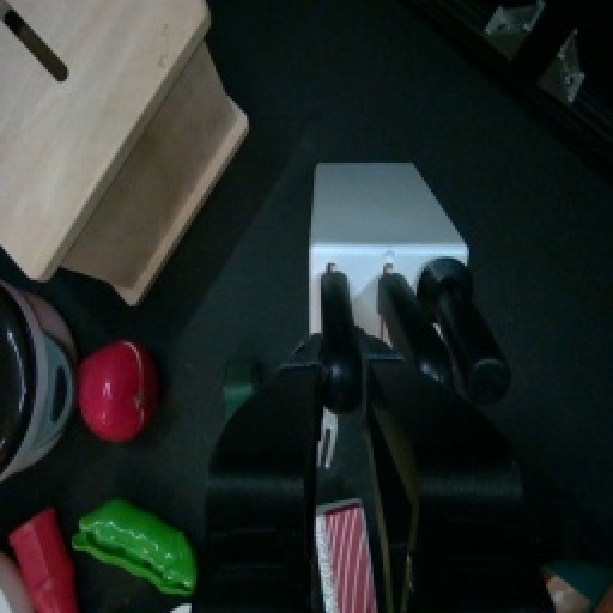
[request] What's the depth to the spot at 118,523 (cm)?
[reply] 29.0 centimeters
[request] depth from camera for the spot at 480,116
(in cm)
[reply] 32.5 centimeters
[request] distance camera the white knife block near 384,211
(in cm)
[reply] 22.0 centimeters
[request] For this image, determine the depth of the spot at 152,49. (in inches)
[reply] 8.6 inches
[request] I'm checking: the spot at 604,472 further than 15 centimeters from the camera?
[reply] yes
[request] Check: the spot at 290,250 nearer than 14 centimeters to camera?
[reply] no
